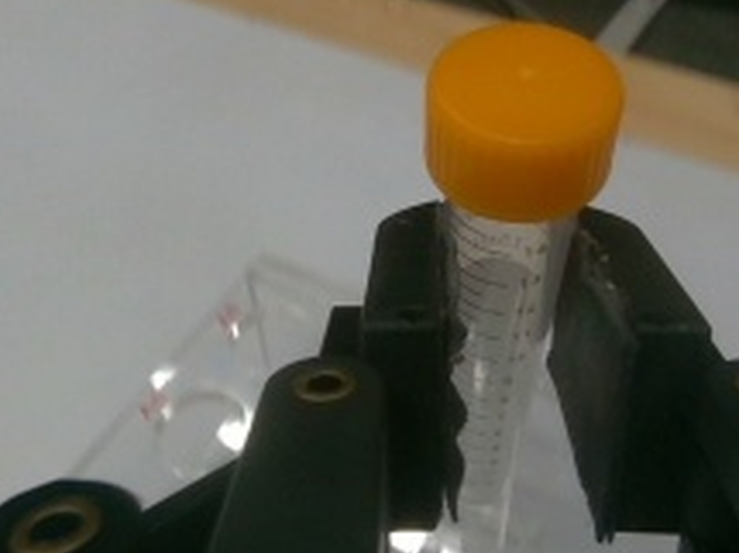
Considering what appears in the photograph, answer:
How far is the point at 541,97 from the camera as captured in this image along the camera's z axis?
0.06 metres

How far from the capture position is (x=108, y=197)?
0.30 meters

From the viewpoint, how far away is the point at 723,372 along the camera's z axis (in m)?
0.07

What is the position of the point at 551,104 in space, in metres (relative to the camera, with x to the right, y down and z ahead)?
(0.015, -0.014, 0.059)

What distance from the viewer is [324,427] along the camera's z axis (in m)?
0.07

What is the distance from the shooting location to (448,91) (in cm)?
6.1

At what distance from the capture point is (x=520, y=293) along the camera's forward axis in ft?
0.26

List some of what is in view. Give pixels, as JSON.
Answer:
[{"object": "orange-capped clear tube", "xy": [510, 245]}]

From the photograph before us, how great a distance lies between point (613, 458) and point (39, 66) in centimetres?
35.7

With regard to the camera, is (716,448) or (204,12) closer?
(716,448)

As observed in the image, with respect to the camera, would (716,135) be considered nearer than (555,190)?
No

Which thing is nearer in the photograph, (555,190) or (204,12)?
(555,190)

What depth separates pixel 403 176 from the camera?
0.30 metres

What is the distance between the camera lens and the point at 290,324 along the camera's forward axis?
0.524ft

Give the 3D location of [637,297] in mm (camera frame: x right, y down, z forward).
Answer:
(27, 2, 75)

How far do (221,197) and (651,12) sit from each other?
1501 mm

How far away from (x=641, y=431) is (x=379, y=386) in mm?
27

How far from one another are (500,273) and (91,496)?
4.2 centimetres
